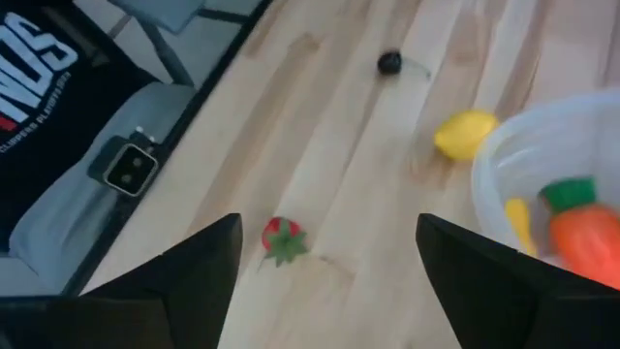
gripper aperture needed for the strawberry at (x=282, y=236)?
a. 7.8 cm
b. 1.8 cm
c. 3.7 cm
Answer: c
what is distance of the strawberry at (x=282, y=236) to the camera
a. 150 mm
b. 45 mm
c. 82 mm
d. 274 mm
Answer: d
